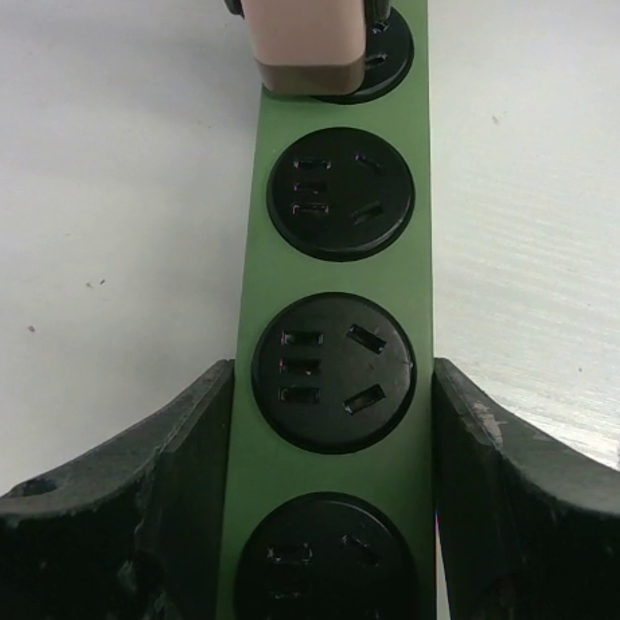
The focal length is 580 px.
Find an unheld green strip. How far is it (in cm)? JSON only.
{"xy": [279, 472], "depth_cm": 12.5}
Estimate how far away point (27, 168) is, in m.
0.194
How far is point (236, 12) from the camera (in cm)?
13.6
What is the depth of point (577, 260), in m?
0.178
